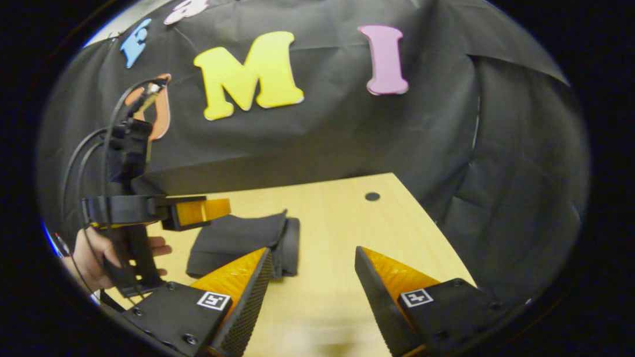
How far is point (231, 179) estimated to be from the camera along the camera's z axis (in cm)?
70.0

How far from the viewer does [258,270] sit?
11.2 centimetres

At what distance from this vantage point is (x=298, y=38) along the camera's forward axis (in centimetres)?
47.4

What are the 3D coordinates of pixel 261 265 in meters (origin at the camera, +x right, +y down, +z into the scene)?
(-0.040, 0.072, 0.119)

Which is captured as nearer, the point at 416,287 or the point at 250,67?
the point at 416,287

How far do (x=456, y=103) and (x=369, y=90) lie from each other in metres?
0.417

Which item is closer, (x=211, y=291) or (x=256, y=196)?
(x=211, y=291)

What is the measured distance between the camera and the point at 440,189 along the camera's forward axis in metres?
0.771

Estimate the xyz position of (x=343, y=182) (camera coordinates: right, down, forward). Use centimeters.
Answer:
(10.7, 1.8, 75.4)

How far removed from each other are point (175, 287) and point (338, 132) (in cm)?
64.4

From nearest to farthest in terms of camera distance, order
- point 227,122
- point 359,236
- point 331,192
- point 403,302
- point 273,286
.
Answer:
point 403,302 < point 273,286 < point 359,236 < point 227,122 < point 331,192

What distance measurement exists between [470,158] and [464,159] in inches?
1.26

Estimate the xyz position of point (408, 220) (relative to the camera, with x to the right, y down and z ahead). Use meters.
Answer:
(0.277, 0.145, 0.512)

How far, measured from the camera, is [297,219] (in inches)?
22.23

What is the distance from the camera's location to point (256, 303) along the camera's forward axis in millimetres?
88

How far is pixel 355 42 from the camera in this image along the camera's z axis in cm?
49.2

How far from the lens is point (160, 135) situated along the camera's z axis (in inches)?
22.39

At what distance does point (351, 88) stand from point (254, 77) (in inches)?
12.92

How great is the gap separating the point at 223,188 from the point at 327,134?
0.492 metres

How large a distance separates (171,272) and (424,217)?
2.649 ft

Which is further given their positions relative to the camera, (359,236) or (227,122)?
(227,122)

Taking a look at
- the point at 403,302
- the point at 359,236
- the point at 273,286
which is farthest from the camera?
the point at 359,236

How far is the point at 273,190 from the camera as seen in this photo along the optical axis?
0.748 metres
